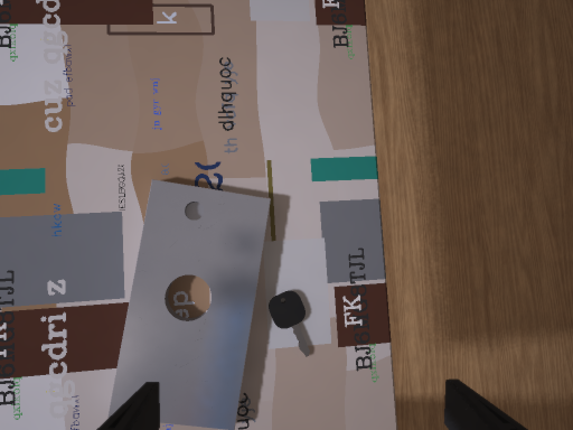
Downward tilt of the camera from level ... 83 deg
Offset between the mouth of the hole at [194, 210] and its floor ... 0.6 centimetres
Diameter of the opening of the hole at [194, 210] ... 1.5 centimetres
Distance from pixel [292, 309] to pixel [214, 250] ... 7.8 centimetres
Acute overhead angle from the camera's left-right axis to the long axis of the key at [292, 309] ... 66 deg
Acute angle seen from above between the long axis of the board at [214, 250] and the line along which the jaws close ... 81 deg
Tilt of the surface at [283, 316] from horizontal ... 0 deg
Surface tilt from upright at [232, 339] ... 90 deg
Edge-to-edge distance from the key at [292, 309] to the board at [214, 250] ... 1.2 centimetres
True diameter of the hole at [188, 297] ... 3.5 centimetres
